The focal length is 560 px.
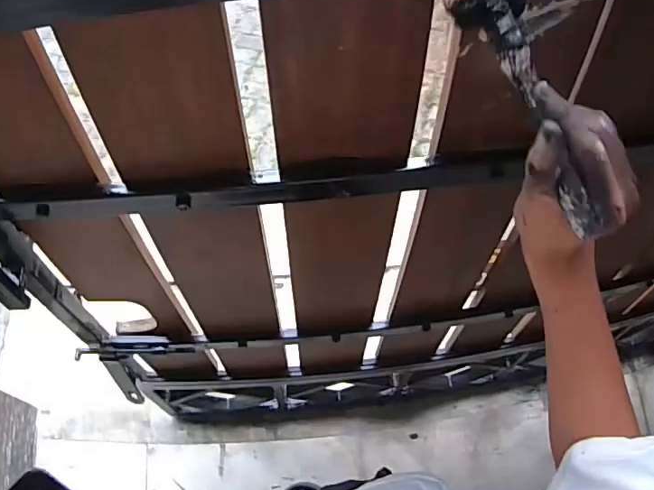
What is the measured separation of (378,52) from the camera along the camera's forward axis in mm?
438

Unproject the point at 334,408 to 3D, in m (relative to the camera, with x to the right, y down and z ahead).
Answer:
(0.028, 0.472, 1.554)

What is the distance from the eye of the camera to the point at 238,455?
148.7 centimetres

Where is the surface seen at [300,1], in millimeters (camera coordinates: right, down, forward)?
(-18, -183, 389)

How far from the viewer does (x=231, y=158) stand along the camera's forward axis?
537mm

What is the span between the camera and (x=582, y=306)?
36.4cm

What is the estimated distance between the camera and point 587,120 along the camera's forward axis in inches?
10.67

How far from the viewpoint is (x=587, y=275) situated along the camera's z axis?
0.36 meters

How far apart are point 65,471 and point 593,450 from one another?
1547mm

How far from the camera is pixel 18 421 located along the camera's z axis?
141.2 cm

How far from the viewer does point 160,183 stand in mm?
565

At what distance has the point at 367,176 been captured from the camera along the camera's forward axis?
23.40 inches

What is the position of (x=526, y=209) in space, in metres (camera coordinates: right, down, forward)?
(0.120, -0.017, 0.320)
